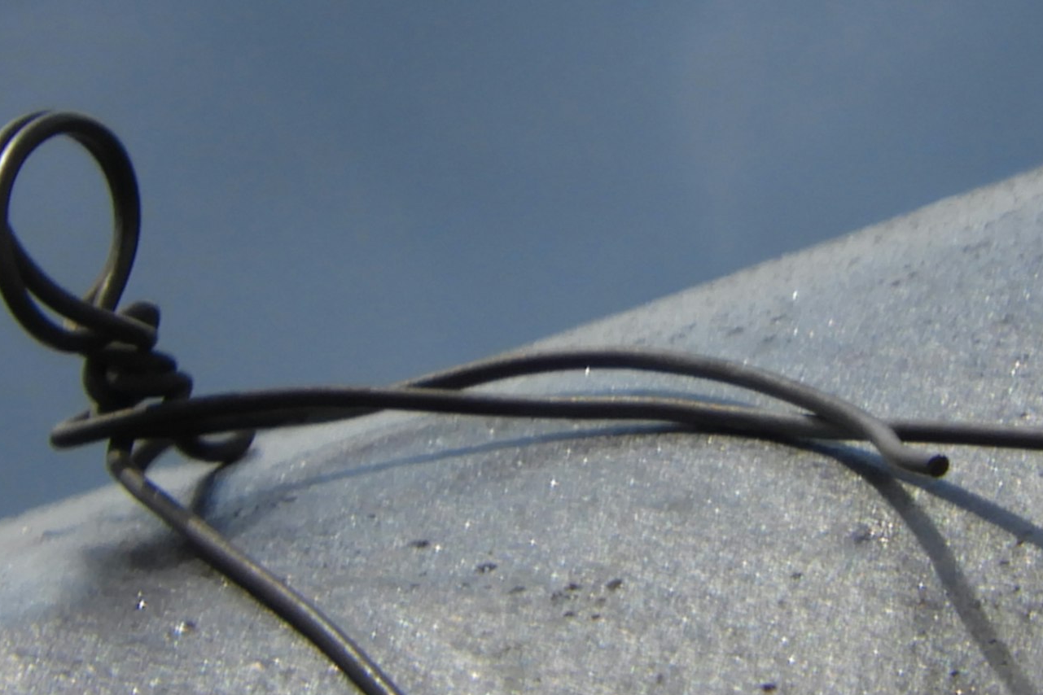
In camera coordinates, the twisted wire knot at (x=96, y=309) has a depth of 6 inches.
